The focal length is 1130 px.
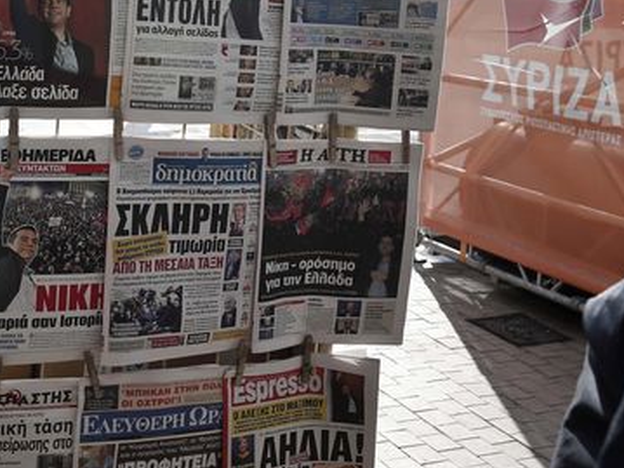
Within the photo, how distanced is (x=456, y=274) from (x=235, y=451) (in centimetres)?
517

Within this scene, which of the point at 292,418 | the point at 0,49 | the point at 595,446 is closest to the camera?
the point at 595,446

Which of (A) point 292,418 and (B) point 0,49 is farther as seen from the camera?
(A) point 292,418

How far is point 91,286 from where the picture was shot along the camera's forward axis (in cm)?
264

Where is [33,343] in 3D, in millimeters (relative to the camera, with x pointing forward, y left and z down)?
(2614, 649, 257)

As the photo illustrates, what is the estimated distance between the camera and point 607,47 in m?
6.32

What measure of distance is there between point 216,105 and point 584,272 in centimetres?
428

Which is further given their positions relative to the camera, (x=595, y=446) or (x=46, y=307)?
(x=46, y=307)

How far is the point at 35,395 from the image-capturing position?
2.67 meters

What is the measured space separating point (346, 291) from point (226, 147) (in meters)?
0.55

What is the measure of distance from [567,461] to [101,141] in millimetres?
1461

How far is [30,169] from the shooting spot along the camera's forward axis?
249cm

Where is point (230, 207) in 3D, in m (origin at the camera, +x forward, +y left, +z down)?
(2.77, 0.20, -0.06)

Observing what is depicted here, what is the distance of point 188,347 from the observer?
281cm

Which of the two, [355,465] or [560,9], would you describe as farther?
[560,9]

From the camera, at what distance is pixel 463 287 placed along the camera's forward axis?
7.63m

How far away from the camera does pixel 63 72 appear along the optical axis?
249 centimetres

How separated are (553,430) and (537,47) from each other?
8.27ft

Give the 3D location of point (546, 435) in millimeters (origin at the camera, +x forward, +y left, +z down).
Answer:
(5219, -1026, 886)

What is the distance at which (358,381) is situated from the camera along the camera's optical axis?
3121 mm

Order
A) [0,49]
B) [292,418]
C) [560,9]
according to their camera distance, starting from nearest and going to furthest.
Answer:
[0,49], [292,418], [560,9]

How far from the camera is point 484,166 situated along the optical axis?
24.3 feet

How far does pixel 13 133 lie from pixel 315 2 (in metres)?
0.84
